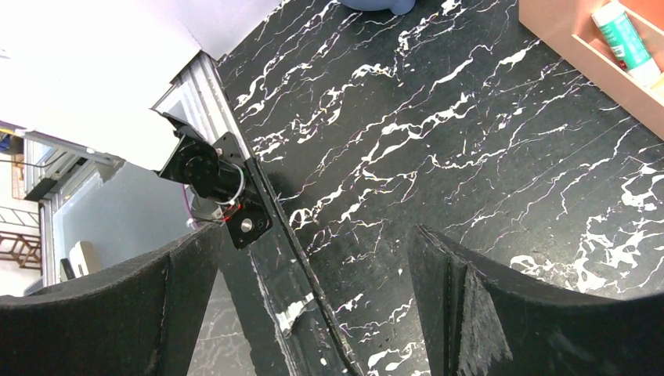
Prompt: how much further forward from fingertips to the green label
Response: 19.8 centimetres

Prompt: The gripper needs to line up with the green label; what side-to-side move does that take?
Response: Right 26.6 centimetres

